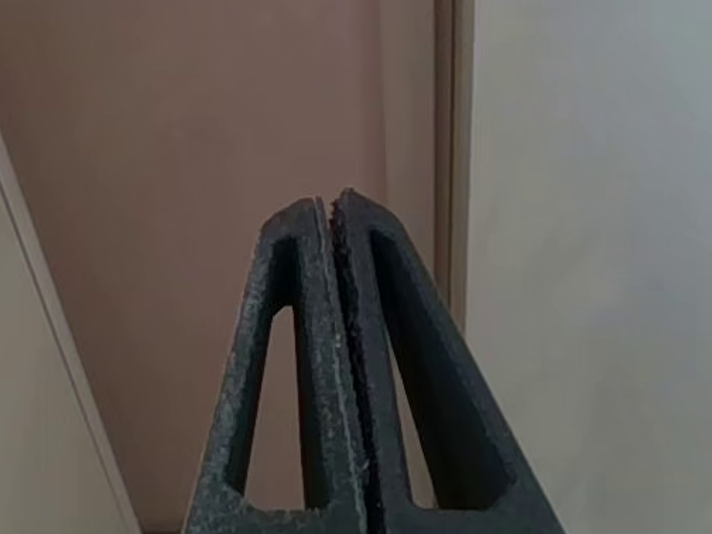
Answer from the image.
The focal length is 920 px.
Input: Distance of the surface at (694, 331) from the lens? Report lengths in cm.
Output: ~76 cm
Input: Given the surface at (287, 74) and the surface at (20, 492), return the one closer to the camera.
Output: the surface at (20, 492)
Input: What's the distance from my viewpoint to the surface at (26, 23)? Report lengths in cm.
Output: ~59 cm
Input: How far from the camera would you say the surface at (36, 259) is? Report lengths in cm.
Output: ~58 cm
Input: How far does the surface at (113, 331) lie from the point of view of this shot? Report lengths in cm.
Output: ~78 cm
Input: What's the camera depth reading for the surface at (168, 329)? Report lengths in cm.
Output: ~78 cm
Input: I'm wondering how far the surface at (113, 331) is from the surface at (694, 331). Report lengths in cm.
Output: ~47 cm
